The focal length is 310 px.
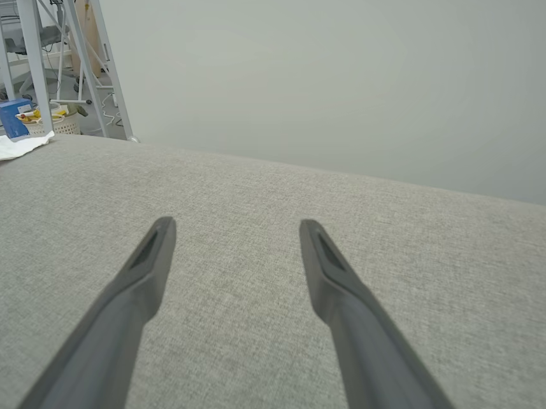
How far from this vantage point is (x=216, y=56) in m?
0.531

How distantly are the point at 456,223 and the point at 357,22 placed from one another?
32.1cm

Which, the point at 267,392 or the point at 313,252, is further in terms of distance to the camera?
the point at 267,392

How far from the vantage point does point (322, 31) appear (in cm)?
44.9

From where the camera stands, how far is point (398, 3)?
39.9 centimetres

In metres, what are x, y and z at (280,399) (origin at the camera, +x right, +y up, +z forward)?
(0.002, -0.076, 0.124)

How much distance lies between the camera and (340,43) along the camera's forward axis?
449 mm

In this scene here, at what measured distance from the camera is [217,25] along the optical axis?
50.0 cm

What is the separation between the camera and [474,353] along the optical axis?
144mm

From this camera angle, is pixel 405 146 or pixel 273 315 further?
pixel 405 146

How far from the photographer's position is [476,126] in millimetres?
440

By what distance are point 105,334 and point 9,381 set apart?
11.2cm

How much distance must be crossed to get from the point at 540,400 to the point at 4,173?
44.2 centimetres

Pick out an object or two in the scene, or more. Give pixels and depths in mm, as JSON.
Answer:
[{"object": "pale wall", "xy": [360, 66], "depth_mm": 454}]

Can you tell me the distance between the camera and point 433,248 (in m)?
0.205

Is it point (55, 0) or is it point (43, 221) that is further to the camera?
point (55, 0)

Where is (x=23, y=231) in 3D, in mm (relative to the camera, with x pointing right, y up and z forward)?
(-185, -21, 208)

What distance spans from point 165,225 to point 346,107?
17.60 inches
